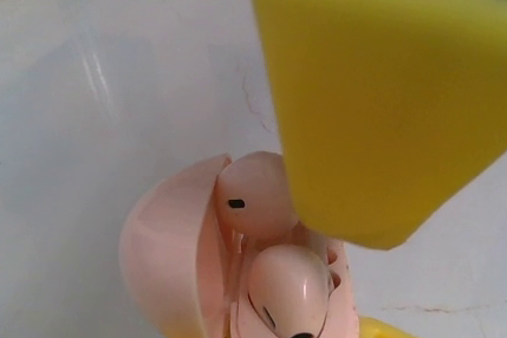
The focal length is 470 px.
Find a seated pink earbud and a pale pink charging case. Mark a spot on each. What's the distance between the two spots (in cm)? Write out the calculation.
Seated pink earbud: at (290, 279), depth ≈ 7.1 cm
Pale pink charging case: at (184, 265), depth ≈ 6.7 cm
Difference in the image plane ≈ 1.5 cm
Depth difference = 7.1 − 6.7 = 0.4 cm
Distance = √(difference in the image plane² + depth difference²) = √(1.5² + 0.4²) = 1.6 cm
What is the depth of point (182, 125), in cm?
40.0
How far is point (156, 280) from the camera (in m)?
0.067
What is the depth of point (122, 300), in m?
0.271
